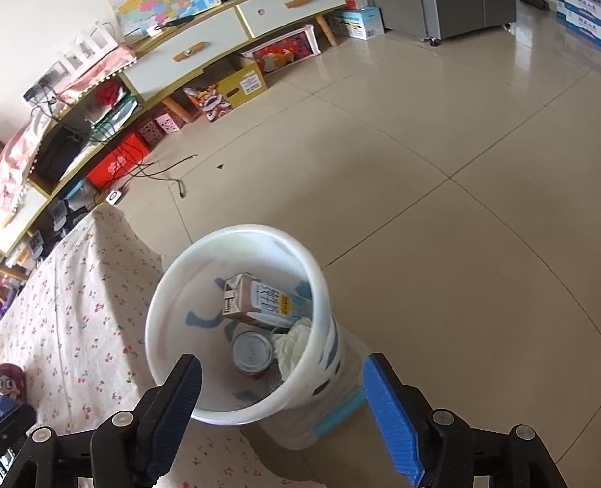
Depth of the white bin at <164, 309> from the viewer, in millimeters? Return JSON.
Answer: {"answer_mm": 291}
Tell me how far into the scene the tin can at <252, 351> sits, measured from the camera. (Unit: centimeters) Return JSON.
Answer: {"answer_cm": 38.6}
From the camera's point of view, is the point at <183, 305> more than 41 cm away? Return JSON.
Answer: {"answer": false}
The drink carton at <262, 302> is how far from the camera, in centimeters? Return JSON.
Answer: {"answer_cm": 34.8}
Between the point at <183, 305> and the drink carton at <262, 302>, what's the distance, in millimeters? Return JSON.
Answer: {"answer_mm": 92}
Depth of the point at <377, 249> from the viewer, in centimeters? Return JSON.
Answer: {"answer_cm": 59.8}
